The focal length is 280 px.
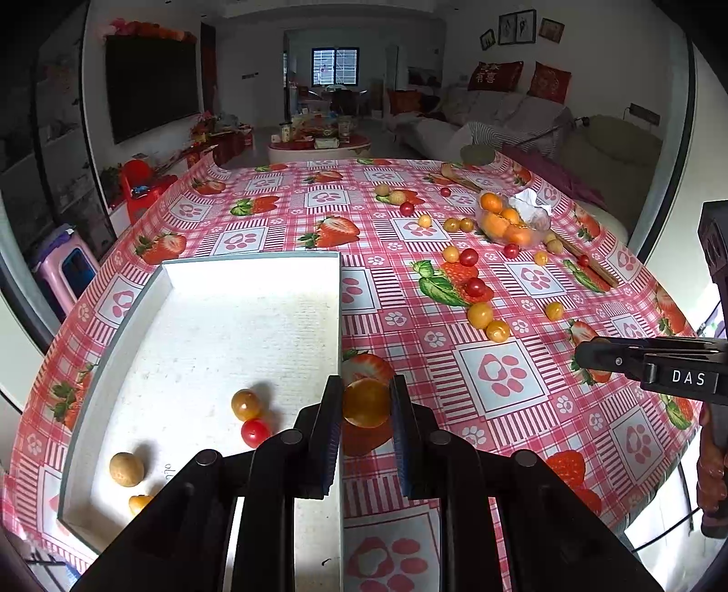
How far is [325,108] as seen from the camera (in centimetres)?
187.2

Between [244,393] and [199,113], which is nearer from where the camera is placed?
[244,393]

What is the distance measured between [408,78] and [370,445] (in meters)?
5.260

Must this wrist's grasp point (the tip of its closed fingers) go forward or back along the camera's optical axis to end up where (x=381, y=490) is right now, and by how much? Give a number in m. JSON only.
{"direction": "forward", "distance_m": 0.021}

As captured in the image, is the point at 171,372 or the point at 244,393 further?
the point at 171,372

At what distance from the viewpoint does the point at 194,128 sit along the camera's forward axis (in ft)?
8.107

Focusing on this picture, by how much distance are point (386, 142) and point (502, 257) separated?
11.505ft

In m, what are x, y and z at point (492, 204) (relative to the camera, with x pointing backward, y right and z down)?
(-0.373, 0.189, -0.162)

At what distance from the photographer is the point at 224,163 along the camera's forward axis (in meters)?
2.707

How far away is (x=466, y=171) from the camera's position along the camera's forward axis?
637 millimetres

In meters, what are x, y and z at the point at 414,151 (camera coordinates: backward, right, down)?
(-2.782, 0.541, -1.810)

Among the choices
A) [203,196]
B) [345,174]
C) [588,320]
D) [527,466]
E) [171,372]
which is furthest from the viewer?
[345,174]

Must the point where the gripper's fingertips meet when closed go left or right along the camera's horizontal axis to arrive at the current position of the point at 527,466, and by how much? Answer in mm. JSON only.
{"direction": "right", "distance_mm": 45}

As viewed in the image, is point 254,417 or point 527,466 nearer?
point 527,466

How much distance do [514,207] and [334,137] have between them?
1.553 m

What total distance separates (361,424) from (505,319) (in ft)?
0.684

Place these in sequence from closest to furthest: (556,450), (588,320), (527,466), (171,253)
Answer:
(527,466) → (556,450) → (588,320) → (171,253)

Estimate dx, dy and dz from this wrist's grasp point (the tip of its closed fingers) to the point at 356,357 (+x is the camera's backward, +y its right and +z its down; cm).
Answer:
(-9.6, -0.8, 0.2)

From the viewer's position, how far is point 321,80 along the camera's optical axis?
3.834 meters

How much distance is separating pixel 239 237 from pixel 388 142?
3514 mm

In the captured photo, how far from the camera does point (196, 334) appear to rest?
22.7cm

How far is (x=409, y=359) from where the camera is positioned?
8.96 inches

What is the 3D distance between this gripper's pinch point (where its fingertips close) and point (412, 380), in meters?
0.092

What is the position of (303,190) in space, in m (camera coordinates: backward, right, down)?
(-0.484, -0.119, -0.228)

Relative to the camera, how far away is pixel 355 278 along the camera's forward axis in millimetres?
300

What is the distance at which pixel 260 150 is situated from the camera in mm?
3120

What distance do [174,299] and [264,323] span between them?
0.125 metres
